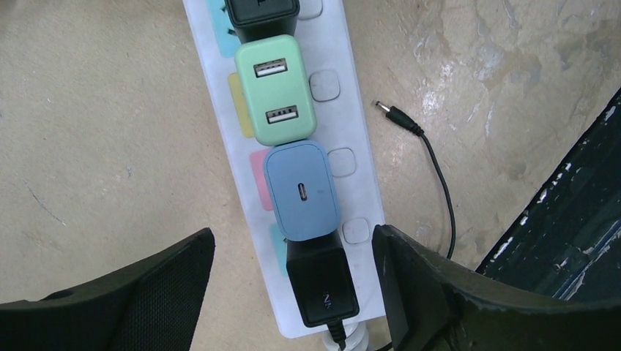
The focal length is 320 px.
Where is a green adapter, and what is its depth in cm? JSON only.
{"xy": [268, 58], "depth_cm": 11.9}
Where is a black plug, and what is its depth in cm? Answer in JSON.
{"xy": [263, 18], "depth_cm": 11.3}
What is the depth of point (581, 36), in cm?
19.9
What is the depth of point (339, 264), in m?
0.133
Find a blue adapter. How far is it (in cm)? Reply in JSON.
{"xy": [296, 164], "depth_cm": 13.0}
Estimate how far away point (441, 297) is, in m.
0.077
